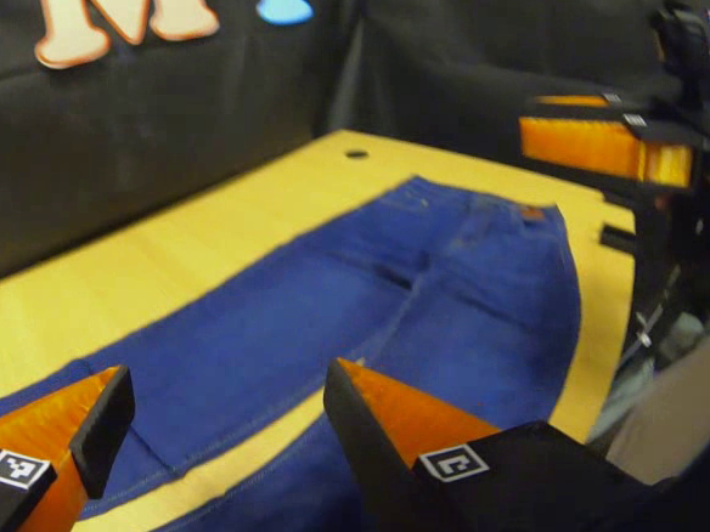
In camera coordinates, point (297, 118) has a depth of 76.4 centimeters.
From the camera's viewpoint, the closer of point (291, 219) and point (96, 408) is point (96, 408).
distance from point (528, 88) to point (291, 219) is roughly 65.5 centimeters
